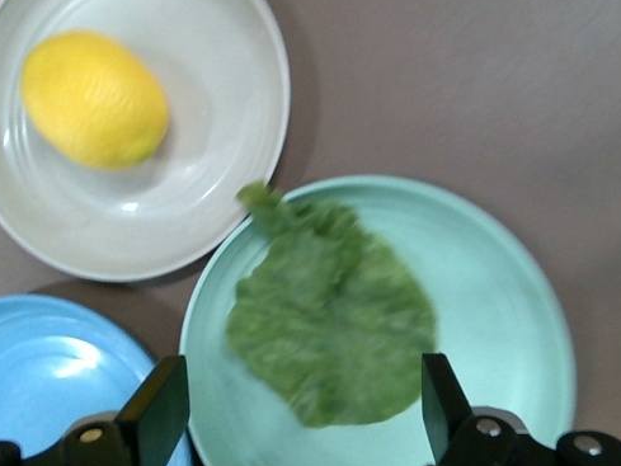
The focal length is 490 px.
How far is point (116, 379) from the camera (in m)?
0.28
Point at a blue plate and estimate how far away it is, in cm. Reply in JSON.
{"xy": [22, 365], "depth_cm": 29.1}
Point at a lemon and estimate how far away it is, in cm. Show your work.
Location: (93, 98)
Edge pixels: (51, 143), (136, 57)
Size in pixels = sqrt((136 - 51)^2 + (143 - 57)^2) = 121 px
True size ≈ 5.9 cm
Distance = focal length * true size / size in pixels = 490 * 5.9 / 121 = 23.9 cm
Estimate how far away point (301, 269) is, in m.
0.25
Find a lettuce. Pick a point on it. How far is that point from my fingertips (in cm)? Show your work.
Where the fingertips would meet: pixel (304, 367), depth ≈ 16.4 cm
Lettuce: pixel (332, 319), depth ≈ 25.4 cm
Forward = object depth - fingertip depth = 25.4 - 16.4 = 9.0 cm
Right of the fingertips ≈ 0.8 cm
Down from the fingertips ≈ 0.8 cm
Total distance = sqrt(forward^2 + right^2 + down^2) = sqrt(9.0^2 + 0.8^2 + 0.8^2) = 9.1 cm
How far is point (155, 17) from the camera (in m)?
0.29
